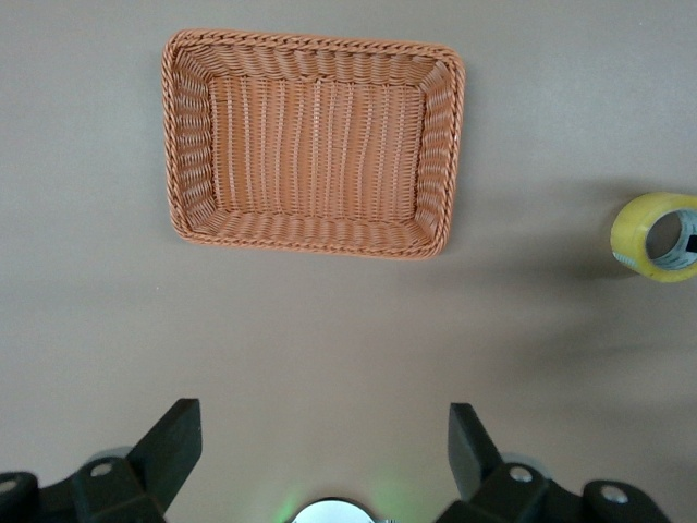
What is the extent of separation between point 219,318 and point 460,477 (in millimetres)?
534

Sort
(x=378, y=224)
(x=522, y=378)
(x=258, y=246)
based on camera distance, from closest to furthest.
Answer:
(x=258, y=246), (x=378, y=224), (x=522, y=378)

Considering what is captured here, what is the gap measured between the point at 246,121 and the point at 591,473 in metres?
0.738

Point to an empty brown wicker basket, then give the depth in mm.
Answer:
(315, 41), 466 mm

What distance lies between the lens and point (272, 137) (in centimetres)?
54.9

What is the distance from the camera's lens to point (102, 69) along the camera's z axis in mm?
537

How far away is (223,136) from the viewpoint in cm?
55.1

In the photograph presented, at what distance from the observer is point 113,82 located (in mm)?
541

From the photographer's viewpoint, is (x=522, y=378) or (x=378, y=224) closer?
(x=378, y=224)

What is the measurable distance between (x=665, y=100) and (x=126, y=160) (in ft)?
2.309

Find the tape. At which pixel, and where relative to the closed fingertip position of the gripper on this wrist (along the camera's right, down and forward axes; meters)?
[638, 223], offset (0.374, -0.116, 0.366)

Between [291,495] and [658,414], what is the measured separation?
0.587 meters

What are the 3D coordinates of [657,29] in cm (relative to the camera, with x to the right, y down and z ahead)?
(36.9, -28.6, 50.8)

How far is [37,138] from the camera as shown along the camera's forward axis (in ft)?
1.840

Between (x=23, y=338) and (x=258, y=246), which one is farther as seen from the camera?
(x=23, y=338)

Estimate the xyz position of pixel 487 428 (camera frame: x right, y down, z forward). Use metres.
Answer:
(0.209, 0.251, 0.648)

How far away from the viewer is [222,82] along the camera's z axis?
0.533 m

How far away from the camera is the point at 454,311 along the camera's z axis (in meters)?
0.604

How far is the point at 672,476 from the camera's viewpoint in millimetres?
659
